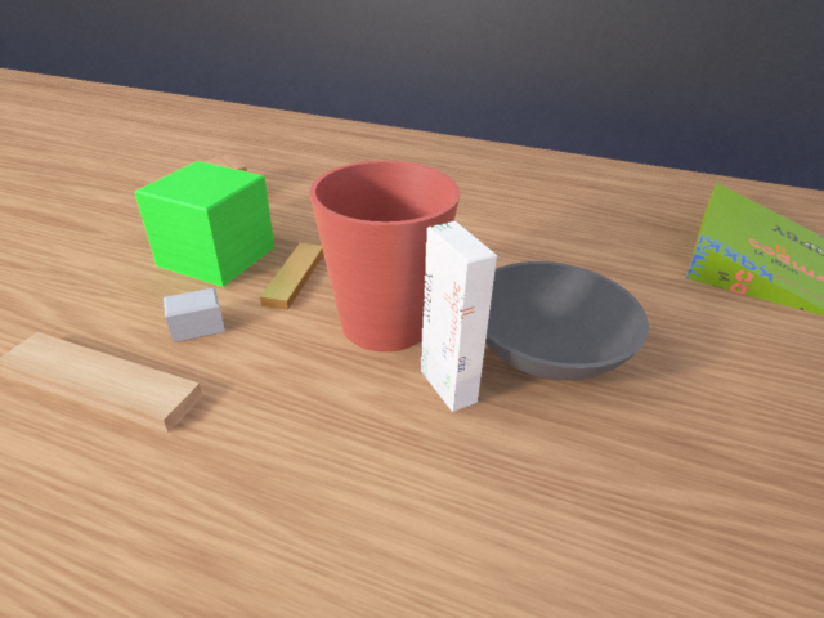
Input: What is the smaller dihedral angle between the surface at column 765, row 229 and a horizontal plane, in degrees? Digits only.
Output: 17
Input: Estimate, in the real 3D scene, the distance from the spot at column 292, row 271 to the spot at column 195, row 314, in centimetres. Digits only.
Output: 7.8
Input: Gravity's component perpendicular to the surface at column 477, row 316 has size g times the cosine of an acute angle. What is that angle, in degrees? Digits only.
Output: 90
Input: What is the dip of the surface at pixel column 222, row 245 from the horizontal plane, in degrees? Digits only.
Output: 90
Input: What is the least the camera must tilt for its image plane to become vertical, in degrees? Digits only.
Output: 37
